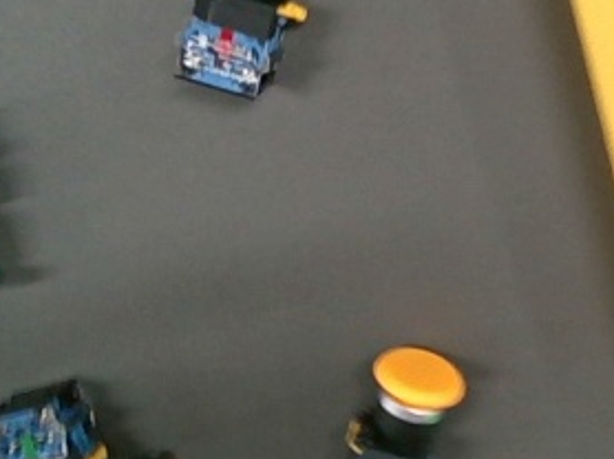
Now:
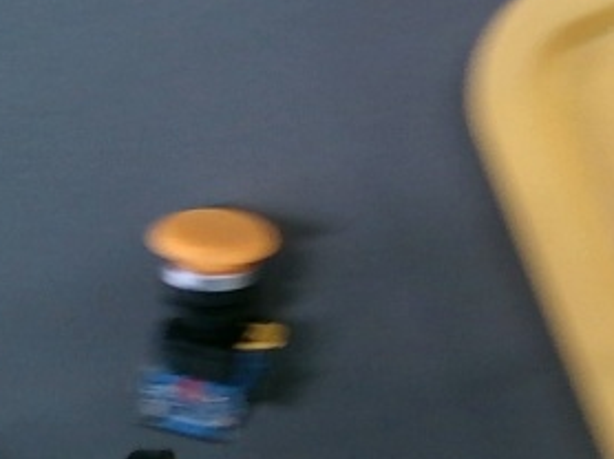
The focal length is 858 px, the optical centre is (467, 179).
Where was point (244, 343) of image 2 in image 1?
[278, 7]
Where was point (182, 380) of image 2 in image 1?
[220, 32]
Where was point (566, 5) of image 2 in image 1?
out of view
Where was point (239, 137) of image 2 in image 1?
out of view
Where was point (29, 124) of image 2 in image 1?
out of view
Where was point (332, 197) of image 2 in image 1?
out of view
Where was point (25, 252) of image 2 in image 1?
out of view
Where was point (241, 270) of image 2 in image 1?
out of view
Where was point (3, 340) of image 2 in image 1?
[29, 8]
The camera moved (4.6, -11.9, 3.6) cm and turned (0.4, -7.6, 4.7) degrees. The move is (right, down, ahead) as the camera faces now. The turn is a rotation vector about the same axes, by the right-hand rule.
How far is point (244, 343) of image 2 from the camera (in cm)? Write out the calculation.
In image 1: (278, 7)
Lens distortion: small
Corrected for the turn = (278, 7) rotated by (-0.4, 7.6, -4.7) degrees = (382, 28)
Shift in y = 28 - 343 = -315 px
Pixels from centre = 28 - 179 = -151 px
Depth = (focal length · move down - pixels from centre · move ahead) / shift = (858 · (-11.9) - (-151) · 3.6) / (-315) = (-10210.2 - (-543.6)) / (-315) = -9666.6 / (-315) = 30.7 cm
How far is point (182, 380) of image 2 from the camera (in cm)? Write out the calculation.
In image 1: (220, 32)
Lens distortion: small
Corrected for the turn = (220, 32) rotated by (-0.4, 7.6, -4.7) degrees = (329, 58)
Shift in y = 58 - 380 = -322 px
Pixels from centre = 58 - 179 = -121 px
Depth = (focal length · move down - pixels from centre · move ahead) / shift = (858 · (-11.9) - (-121) · 3.6) / (-322) = (-10210.2 - (-435.6)) / (-322) = -9774.6 / (-322) = 30.4 cm
